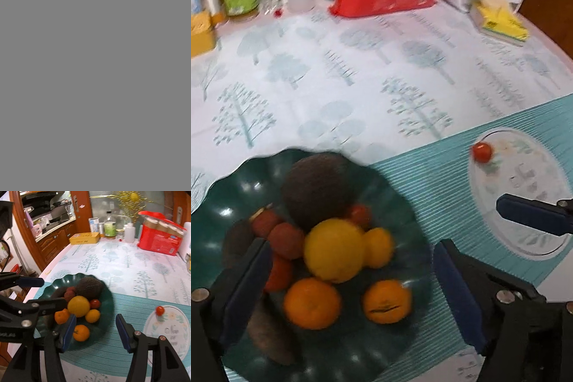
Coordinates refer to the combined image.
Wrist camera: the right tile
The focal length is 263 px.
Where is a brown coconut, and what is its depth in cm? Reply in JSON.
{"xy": [315, 189], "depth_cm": 22.0}
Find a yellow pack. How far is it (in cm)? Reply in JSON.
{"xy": [500, 19], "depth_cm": 45.7}
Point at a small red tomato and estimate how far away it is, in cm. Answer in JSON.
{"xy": [482, 152], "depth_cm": 29.8}
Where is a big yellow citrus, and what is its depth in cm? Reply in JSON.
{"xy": [334, 248], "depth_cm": 19.6}
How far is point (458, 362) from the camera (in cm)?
19.7
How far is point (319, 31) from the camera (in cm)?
43.2
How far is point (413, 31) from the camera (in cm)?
45.9
